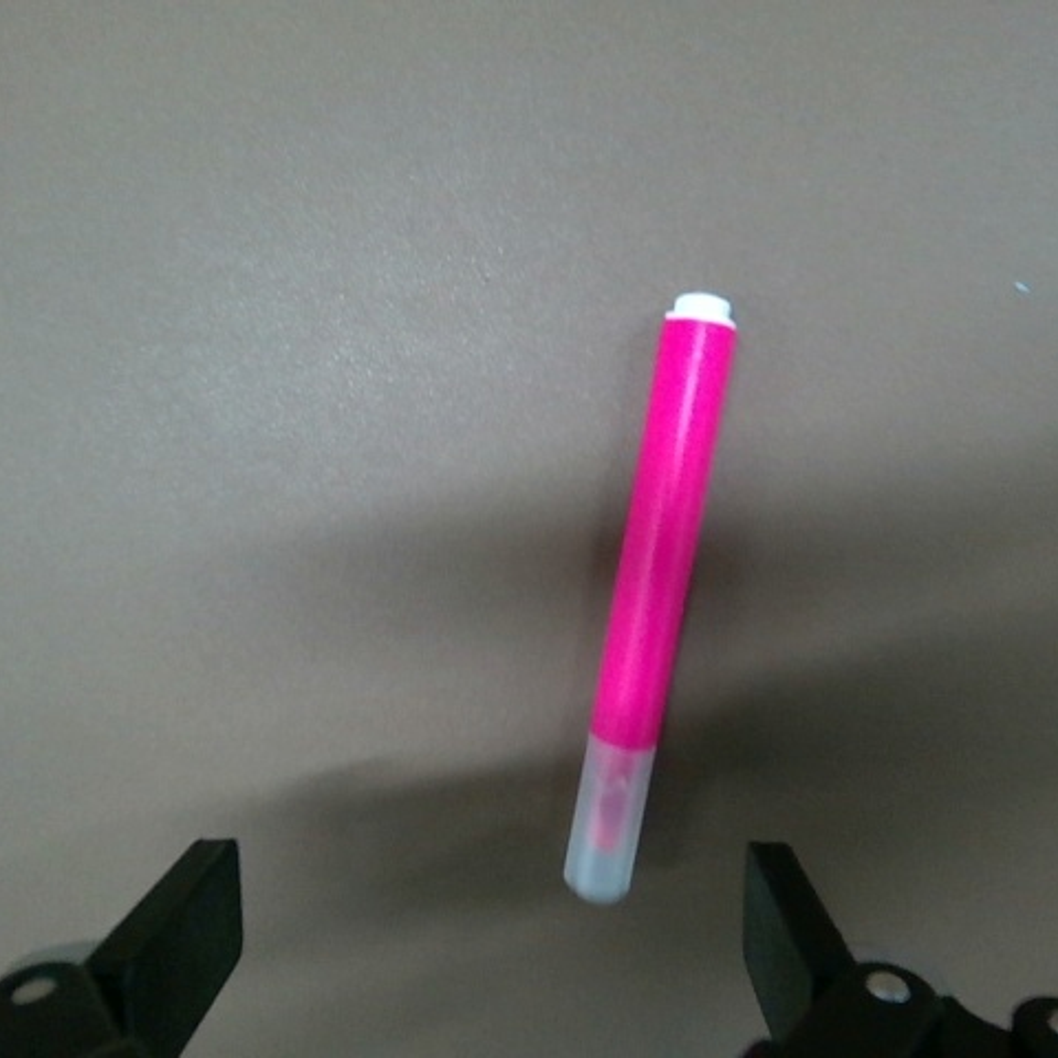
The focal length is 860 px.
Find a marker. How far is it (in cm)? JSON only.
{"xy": [657, 598], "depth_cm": 17.5}
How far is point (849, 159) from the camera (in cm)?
17.4
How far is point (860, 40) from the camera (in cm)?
17.1
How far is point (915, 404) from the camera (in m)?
0.182
